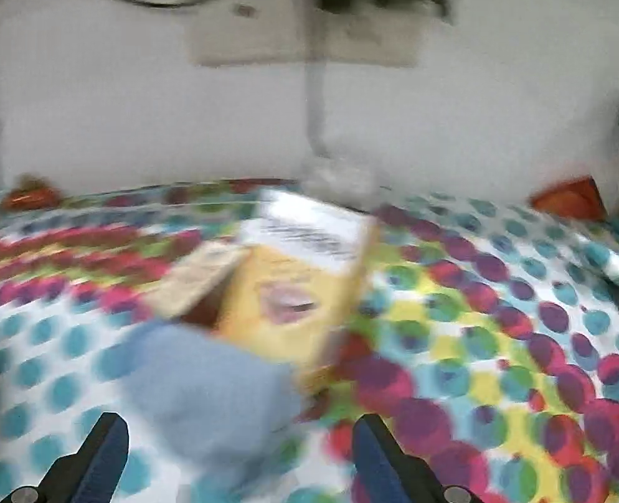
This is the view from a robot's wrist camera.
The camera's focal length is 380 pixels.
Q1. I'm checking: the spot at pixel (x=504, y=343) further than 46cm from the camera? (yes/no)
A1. no

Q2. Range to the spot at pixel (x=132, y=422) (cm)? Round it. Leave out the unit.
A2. 17

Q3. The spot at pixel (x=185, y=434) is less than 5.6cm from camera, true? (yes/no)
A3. no

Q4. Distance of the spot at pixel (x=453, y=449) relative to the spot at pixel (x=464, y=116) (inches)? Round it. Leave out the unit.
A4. 10

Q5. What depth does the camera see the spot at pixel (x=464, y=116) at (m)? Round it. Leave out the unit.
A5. 0.29

